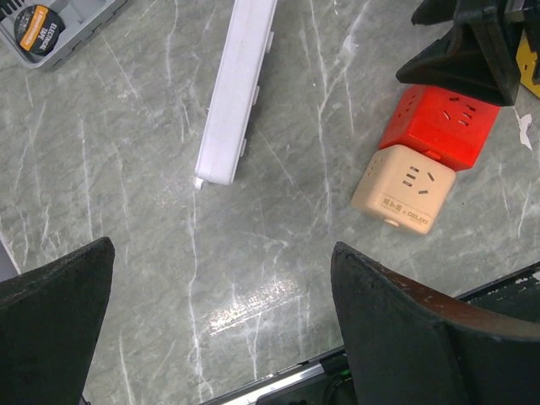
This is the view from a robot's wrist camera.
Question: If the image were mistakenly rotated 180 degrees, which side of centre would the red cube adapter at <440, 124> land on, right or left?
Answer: Left.

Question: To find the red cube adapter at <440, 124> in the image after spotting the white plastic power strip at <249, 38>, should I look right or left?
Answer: Right.

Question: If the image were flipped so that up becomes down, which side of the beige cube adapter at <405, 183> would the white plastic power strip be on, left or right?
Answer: Left.

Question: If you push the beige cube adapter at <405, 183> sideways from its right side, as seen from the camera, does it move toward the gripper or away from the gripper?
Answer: Toward the gripper.

